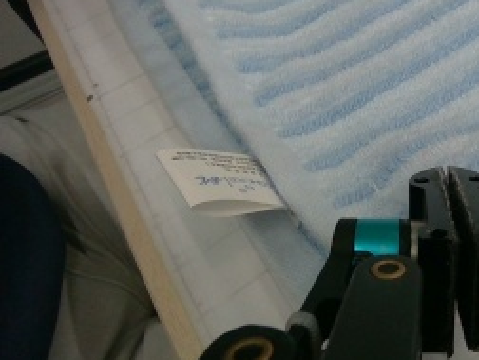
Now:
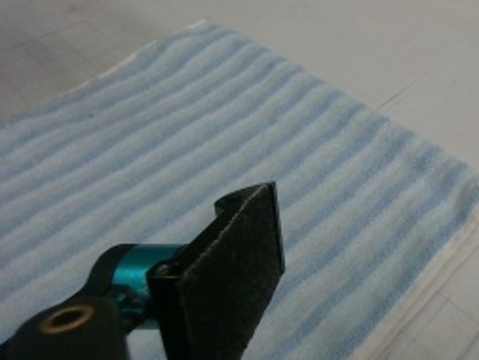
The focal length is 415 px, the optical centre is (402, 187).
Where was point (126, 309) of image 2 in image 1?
on the gripper
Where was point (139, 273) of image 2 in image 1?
on the gripper
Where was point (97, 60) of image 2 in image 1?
out of view
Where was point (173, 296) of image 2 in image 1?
on the gripper
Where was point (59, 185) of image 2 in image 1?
out of view
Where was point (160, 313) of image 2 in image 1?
on the gripper
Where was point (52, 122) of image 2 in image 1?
out of view
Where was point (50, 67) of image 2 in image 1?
out of view
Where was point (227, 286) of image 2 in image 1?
on the gripper
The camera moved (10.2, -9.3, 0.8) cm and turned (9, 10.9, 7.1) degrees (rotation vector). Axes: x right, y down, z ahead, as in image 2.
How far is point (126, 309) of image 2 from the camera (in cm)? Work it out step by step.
Match in image 1: it moves with the camera, so can't triangulate
Estimated depth ≈ 6.5 cm
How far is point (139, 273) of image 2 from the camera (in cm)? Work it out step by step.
Match in image 1: it moves with the camera, so can't triangulate
Estimated depth ≈ 7.1 cm
